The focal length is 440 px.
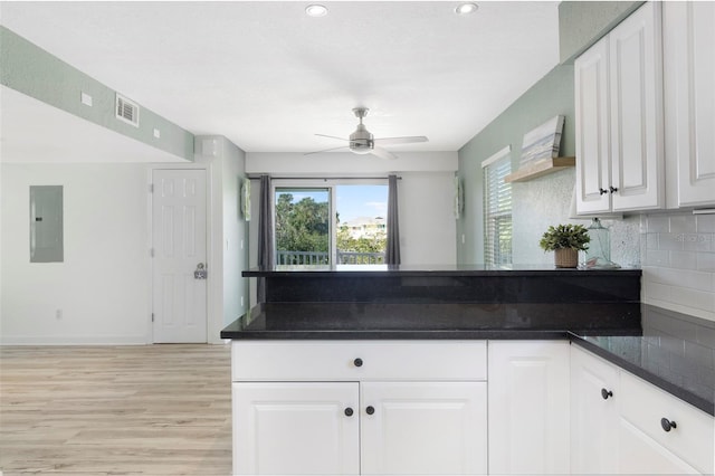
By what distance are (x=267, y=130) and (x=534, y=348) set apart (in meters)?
3.99

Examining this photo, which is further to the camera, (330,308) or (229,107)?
(229,107)

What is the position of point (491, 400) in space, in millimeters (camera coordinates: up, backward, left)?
(-599, -1605, -492)

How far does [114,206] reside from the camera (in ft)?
16.9

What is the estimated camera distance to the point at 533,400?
1600mm

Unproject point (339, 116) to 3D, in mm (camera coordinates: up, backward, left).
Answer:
(1197, -4301, 182)

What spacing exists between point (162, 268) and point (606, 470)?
16.1 feet

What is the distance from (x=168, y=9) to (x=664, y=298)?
2813 millimetres

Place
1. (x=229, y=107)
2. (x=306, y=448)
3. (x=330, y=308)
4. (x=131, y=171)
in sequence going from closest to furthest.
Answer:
1. (x=306, y=448)
2. (x=330, y=308)
3. (x=229, y=107)
4. (x=131, y=171)

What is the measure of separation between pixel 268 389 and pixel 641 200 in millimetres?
1599

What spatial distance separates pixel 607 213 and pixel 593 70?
2.17 ft

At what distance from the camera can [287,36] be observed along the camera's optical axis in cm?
255

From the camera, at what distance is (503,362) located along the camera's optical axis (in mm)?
1611

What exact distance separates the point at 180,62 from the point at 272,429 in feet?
8.05

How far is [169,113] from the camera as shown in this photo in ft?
13.7

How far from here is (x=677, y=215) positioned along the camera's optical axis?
1901 millimetres

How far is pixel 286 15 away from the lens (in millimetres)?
2312

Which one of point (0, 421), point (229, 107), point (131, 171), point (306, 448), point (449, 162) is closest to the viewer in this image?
point (306, 448)

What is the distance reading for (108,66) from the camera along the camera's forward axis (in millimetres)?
2967

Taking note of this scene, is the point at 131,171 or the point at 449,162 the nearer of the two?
the point at 131,171

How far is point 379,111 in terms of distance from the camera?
4113 mm

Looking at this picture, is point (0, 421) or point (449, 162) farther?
point (449, 162)

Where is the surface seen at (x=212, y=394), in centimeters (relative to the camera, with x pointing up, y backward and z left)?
(-126, -349, 116)
